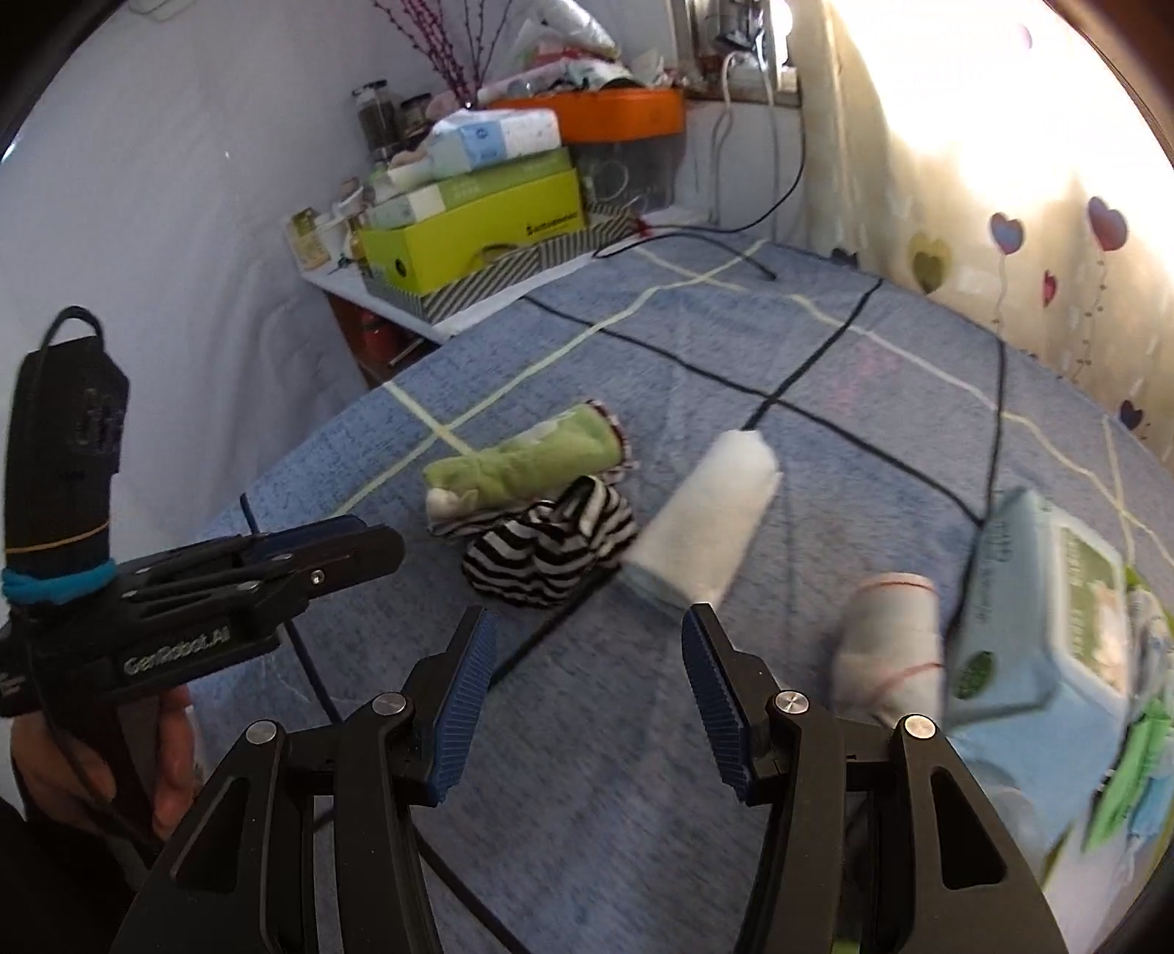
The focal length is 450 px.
[request] how far away is the green roll at <529, 460> from the camera in this shot
(in centimetres) Answer in a sentence.
[reply] Its depth is about 22.2 centimeters.
[request] Set the gripper width for the white roll at <704, 528>: how wide is it, in centimetres? Tell me briefly.
[reply] The white roll at <704, 528>: about 4.5 centimeters.
[request] Between the lime-green box at <477, 235> and the sock roll at <890, 646>, how far is it, in centimetres? Tell me briefly.
[reply] roughly 54.4 centimeters
